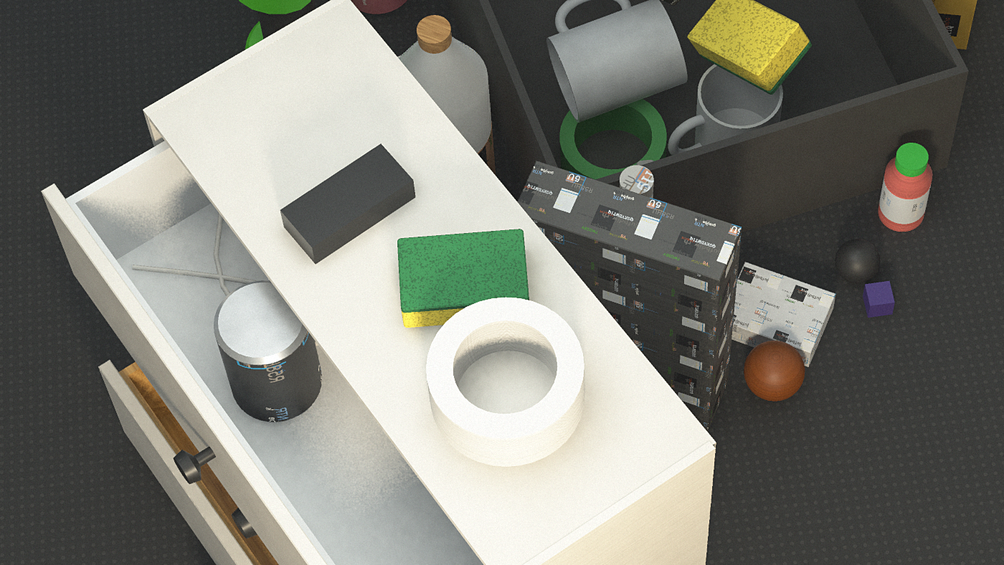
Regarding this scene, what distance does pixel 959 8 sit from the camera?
244.2cm

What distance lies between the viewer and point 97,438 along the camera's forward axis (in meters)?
2.33

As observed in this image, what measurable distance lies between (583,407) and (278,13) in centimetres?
72.9

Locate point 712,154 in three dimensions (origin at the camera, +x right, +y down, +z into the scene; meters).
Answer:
(0.193, -0.117, 2.261)

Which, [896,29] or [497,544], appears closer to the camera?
[497,544]

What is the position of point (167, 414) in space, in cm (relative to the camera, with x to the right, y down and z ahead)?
(-31.5, 12.4, 232.4)

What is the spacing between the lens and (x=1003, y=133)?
8.046ft

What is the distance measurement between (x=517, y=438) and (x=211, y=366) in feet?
1.17

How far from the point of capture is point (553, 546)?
1.77 metres

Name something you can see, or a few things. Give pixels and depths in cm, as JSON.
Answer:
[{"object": "box", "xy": [779, 310], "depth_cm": 233.1}]

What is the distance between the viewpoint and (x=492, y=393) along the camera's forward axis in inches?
72.23

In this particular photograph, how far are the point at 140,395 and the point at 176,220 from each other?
21.0 centimetres

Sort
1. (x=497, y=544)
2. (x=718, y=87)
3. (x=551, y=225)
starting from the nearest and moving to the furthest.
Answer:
(x=497, y=544)
(x=551, y=225)
(x=718, y=87)

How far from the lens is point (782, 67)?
7.667 feet

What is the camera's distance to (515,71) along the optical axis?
90.81 inches

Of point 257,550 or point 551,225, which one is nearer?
point 551,225

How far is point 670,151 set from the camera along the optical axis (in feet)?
7.88

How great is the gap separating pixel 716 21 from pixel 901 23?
188 millimetres
